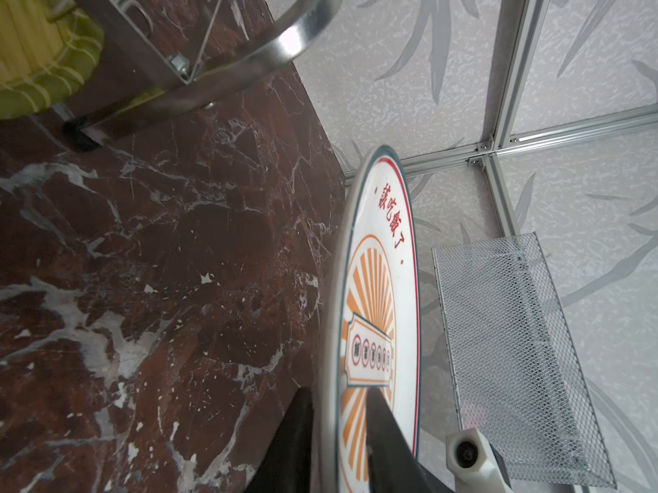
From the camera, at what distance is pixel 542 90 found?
1.800ft

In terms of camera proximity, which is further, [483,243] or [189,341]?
[483,243]

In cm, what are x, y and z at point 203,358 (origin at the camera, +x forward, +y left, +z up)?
(22.1, 9.8, -8.2)

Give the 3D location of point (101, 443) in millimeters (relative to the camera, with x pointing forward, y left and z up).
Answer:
(151, 120, -97)

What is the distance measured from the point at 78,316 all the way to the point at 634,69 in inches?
34.33

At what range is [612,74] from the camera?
515mm

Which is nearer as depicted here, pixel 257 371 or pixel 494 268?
pixel 257 371

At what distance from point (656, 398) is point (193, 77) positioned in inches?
29.06

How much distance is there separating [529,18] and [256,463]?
0.663 meters

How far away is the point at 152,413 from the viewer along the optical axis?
0.178m

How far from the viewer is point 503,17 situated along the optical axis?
44.3 cm

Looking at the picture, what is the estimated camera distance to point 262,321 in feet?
0.989

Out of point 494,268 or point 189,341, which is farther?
point 494,268

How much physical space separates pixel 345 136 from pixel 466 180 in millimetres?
318

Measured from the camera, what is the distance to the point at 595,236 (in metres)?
0.543

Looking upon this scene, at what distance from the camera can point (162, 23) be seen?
22.3cm

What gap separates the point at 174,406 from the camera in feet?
0.634
